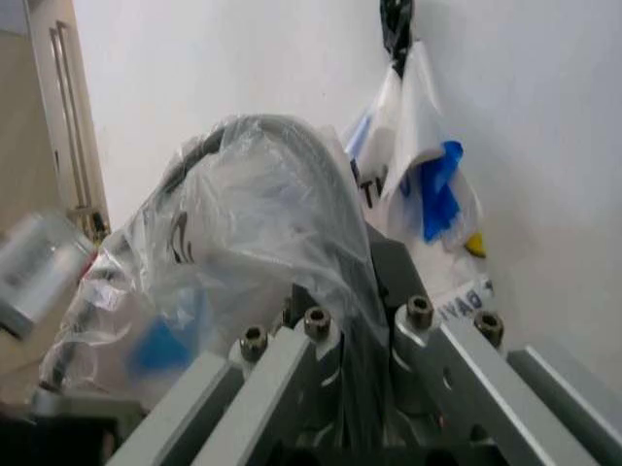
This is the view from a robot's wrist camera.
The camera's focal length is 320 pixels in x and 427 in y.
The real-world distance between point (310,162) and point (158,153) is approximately 670 mm.
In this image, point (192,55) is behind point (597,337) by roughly 249 mm.
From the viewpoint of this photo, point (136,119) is 722 mm away.
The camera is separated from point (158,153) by 698 mm.
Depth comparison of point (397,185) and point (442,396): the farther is point (397,185).
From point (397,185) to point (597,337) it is 272 mm.
